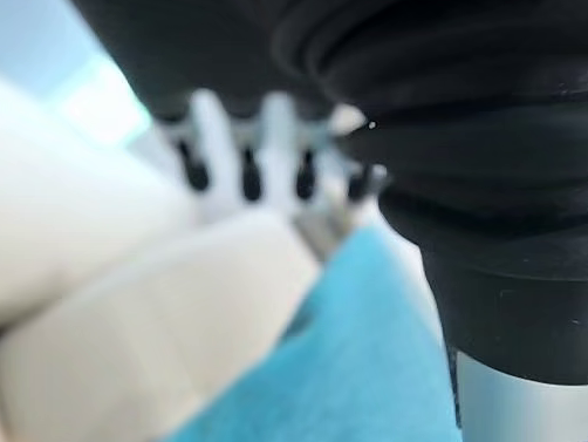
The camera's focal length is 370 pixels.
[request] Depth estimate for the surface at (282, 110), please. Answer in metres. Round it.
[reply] 0.11
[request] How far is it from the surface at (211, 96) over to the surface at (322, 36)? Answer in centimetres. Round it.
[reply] 4
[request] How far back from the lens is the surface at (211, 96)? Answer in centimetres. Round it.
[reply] 9
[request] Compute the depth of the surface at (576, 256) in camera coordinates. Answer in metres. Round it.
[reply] 0.06
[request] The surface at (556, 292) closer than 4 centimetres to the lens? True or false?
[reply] False.
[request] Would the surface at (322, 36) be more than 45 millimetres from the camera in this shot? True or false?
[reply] True.
